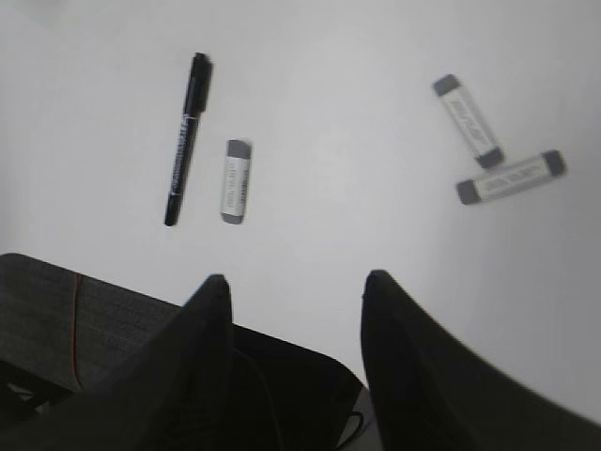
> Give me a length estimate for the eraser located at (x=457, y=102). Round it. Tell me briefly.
around 7cm
